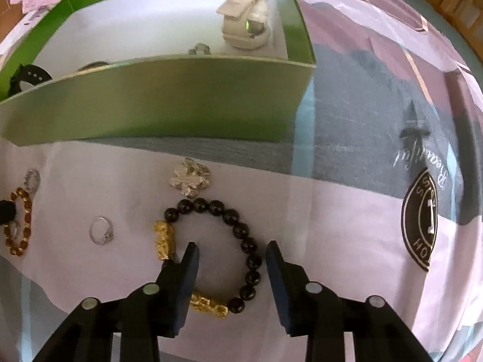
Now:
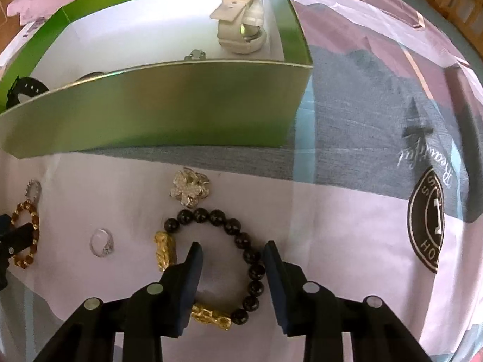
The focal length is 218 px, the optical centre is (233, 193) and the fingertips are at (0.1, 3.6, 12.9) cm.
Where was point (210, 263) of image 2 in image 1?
[208, 251]
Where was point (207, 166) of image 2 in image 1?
[207, 158]
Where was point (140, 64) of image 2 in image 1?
[145, 56]
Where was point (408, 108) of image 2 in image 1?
[407, 110]
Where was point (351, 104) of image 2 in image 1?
[351, 103]
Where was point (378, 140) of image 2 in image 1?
[376, 139]
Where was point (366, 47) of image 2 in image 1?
[368, 48]
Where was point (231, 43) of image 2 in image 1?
[236, 39]
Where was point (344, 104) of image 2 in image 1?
[343, 102]
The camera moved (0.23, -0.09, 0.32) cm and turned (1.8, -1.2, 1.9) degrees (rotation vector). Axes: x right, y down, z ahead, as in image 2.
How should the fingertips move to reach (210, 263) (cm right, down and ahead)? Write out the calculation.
Match in image 1: (208, 251)
Lens distortion: small
Corrected for the turn = (208, 251) rotated by (-1.8, 1.2, -1.9) degrees = (214, 259)
Shift in x = 214 - 210 = 4 px, too small to triangulate
Estimated depth ≈ 11.9 cm
Right of the camera ≈ -1.3 cm
Down from the camera ≈ 4.0 cm
Offset = (right, down, depth) - fingertips = (-1.3, 4.0, 11.9) - (0.1, 3.6, 12.9) = (-1.4, 0.4, -1.0) cm
Between the fingers? yes
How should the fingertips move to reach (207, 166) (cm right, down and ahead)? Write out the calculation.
Match in image 1: (207, 158)
Lens distortion: small
Corrected for the turn = (207, 158) rotated by (-1.8, 1.2, -1.9) degrees = (211, 166)
Shift in x = 211 - 207 = 4 px, too small to triangulate
Estimated depth ≈ 13.5 cm
Right of the camera = (x - centre x) · depth / focal length = (207 - 233) · 13.5 / 218 = -1.6 cm
Down from the camera = (y - centre y) · depth / focal length = (166 - 193) · 13.5 / 218 = -1.7 cm
Offset = (right, down, depth) - fingertips = (-1.6, -1.7, 13.5) - (0.1, 3.6, 12.9) = (-1.7, -5.3, 0.6) cm
Between the fingers? no
